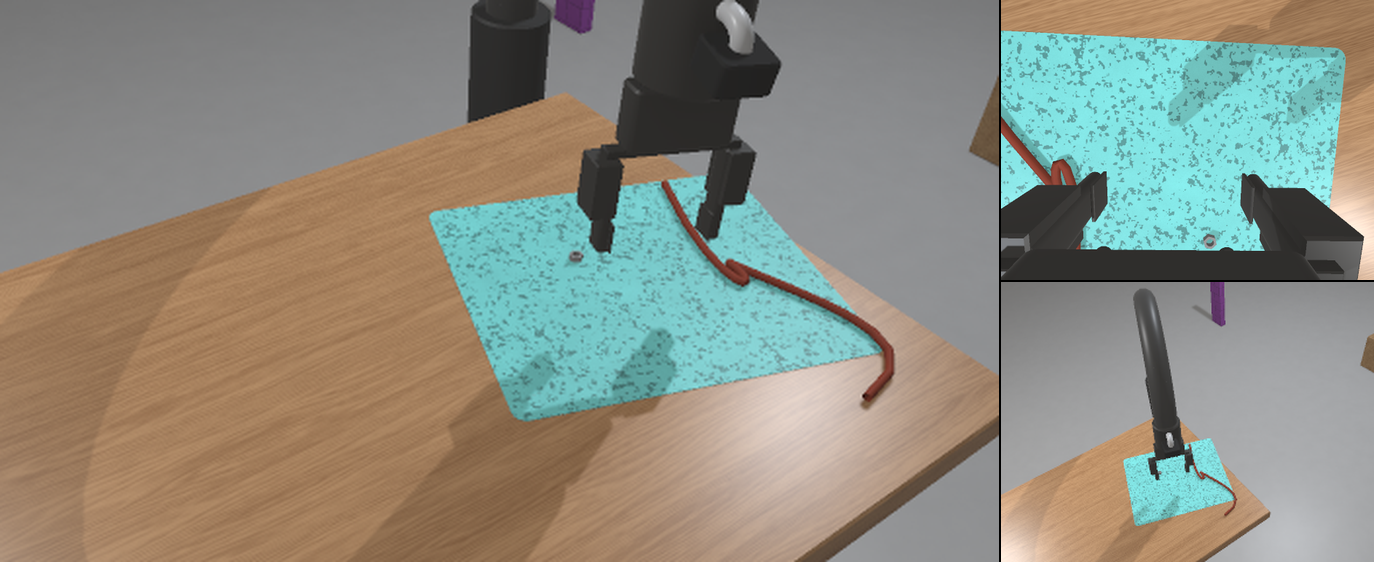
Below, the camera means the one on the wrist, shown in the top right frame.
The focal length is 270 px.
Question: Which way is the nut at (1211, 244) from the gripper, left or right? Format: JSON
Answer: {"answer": "right"}

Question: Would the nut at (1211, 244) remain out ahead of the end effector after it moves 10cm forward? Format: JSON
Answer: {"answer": false}

